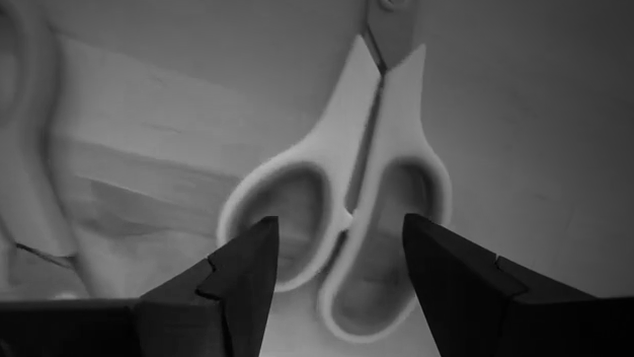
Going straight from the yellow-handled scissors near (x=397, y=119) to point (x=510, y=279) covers six centimetres.
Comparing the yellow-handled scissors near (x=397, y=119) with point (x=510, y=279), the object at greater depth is the yellow-handled scissors near (x=397, y=119).
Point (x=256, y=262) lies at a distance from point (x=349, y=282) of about five centimetres.
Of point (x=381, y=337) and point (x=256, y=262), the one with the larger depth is point (x=381, y=337).
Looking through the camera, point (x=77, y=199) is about twelve centimetres away.
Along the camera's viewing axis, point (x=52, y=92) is eleven centimetres out.
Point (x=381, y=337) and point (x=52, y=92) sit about fourteen centimetres from each other.
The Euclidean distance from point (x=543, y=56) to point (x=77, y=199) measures seventeen centimetres.
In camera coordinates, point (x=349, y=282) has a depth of twelve centimetres.
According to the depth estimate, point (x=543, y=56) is twelve centimetres from the camera.
